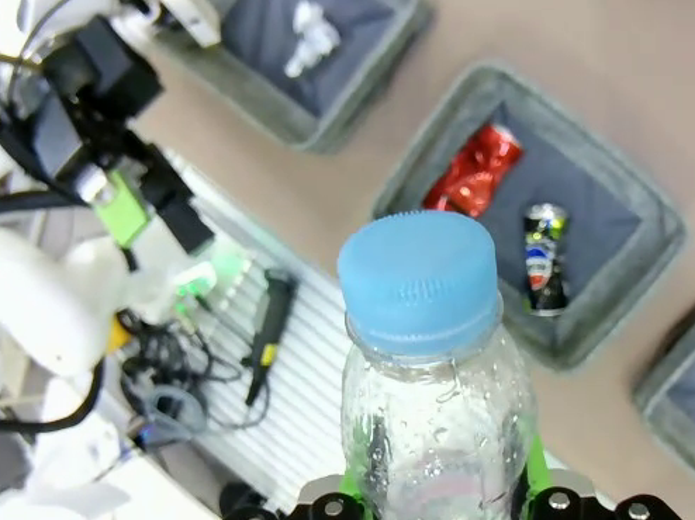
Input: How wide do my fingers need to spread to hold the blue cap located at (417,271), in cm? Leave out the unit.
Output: 2.9
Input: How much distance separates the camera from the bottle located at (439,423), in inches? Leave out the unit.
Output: 4.1
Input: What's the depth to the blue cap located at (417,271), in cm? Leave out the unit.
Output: 9.2
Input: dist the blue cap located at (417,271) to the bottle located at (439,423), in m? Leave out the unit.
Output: 0.033
